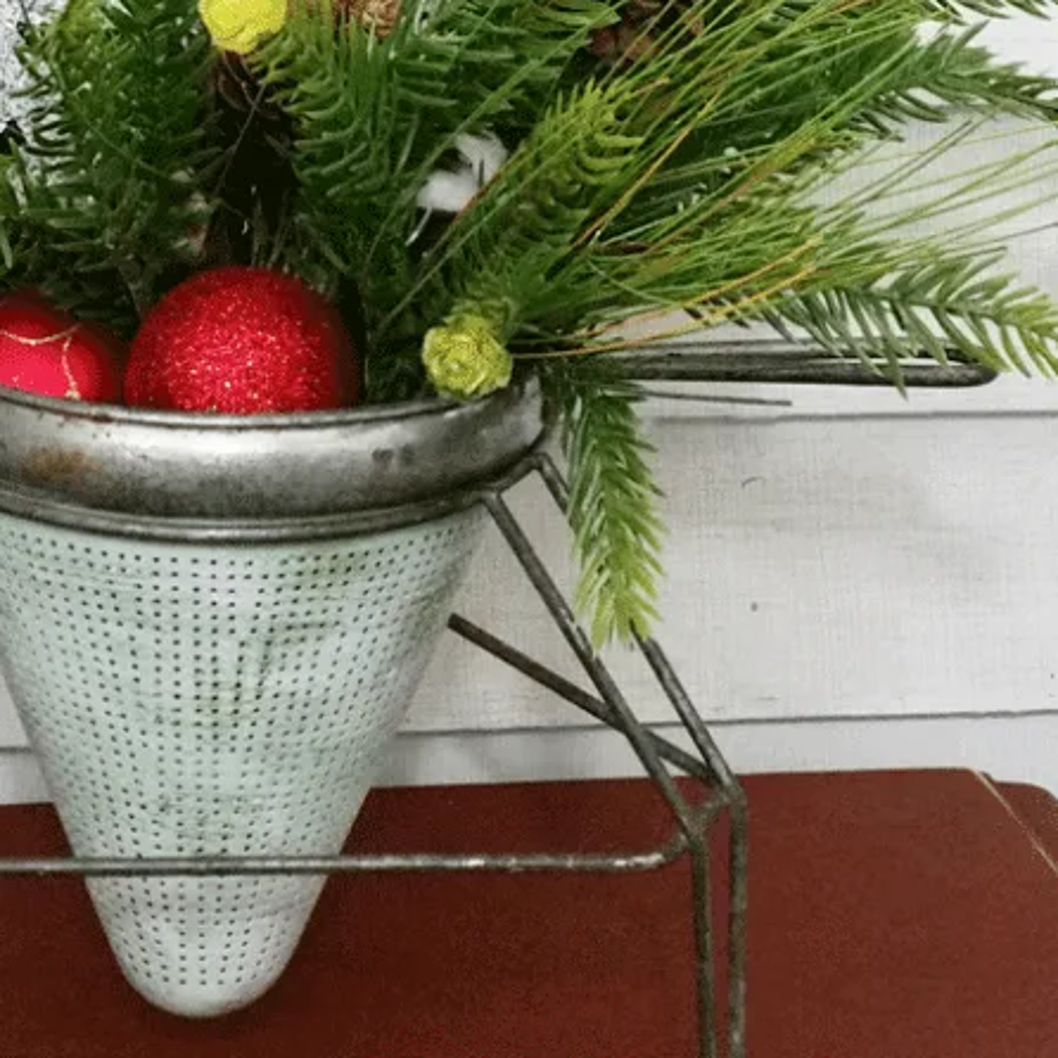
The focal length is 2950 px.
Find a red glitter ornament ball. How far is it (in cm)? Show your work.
Position in the image: (243, 347)
Endpoints: (134, 347), (354, 347)
Apparent size = 354 - 134 = 220 px
True size ~ 6.5 cm
Distance = focal length * true size / apparent size = 2950 * 6.5 / 220 = 87.2 cm
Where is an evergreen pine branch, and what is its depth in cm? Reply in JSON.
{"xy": [126, 98], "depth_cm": 83.9}
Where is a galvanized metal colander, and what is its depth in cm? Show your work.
Position in the image: (209, 629)
Endpoints: (190, 416), (238, 1004)
Apparent size = sqrt((238 - 190)**2 + (1004 - 416)**2) = 590 px
True size ~ 17.8 cm
Distance = focal length * true size / apparent size = 2950 * 17.8 / 590 = 89.0 cm
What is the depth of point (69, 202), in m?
0.873
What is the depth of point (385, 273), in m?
0.878
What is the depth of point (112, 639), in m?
0.889
